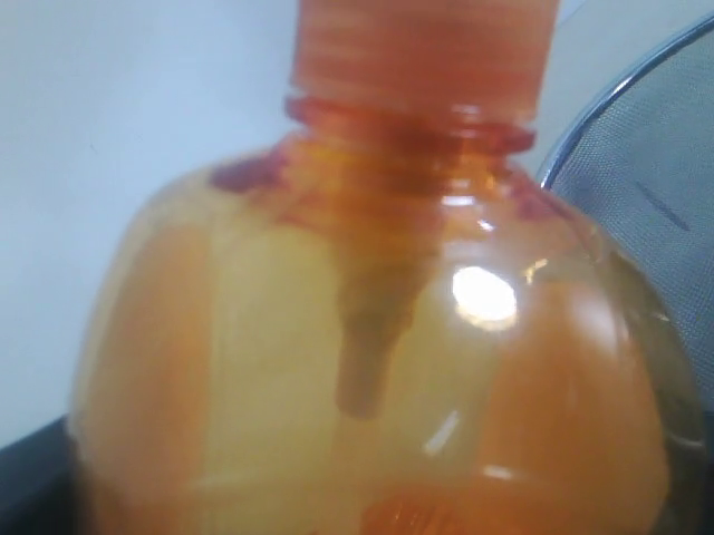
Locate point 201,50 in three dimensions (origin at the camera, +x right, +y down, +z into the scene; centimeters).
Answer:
(-10.7, -13.5, 38.7)

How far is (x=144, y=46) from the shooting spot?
1.225 ft

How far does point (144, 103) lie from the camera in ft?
1.270

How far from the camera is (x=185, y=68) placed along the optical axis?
15.29 inches

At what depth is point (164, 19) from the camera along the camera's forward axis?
0.372m

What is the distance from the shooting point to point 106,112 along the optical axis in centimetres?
38.0

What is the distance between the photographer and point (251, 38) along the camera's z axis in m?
0.396

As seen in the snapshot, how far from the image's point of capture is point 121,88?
378 mm

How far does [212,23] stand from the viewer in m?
0.383

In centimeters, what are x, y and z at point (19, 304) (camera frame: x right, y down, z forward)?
(-24.7, 4.6, 40.9)

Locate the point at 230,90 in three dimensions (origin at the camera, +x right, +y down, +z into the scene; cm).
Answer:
(-9.1, -11.2, 40.4)

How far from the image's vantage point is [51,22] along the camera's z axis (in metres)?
0.350
